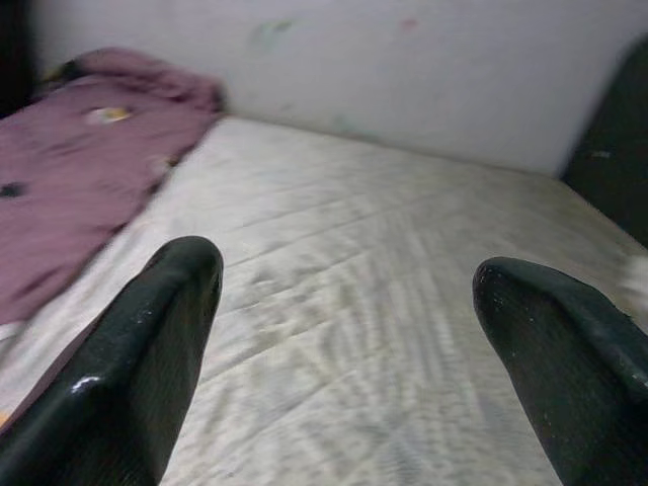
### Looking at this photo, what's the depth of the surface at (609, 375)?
approx. 2.4 inches

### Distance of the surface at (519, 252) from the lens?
approx. 37.5 inches

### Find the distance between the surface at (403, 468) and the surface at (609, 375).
approx. 18.4 inches

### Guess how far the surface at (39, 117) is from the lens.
approx. 39.0 inches

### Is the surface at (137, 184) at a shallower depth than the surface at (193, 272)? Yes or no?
no

